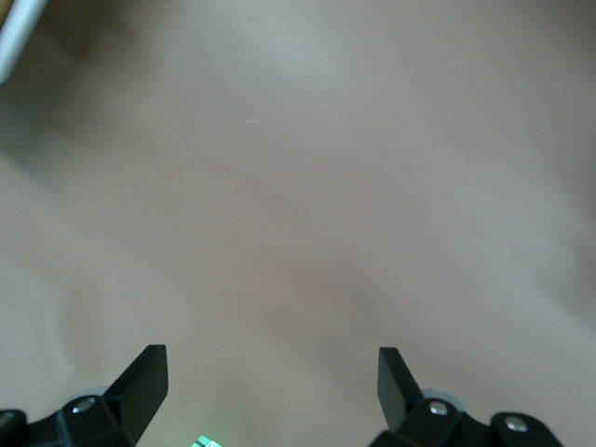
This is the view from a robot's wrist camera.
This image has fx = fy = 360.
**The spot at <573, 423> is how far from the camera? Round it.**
about 56cm

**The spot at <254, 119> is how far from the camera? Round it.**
about 51cm

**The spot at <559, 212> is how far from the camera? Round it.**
about 49cm

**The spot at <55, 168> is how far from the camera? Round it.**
about 55cm

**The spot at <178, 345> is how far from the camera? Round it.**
about 60cm

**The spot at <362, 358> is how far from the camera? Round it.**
about 57cm

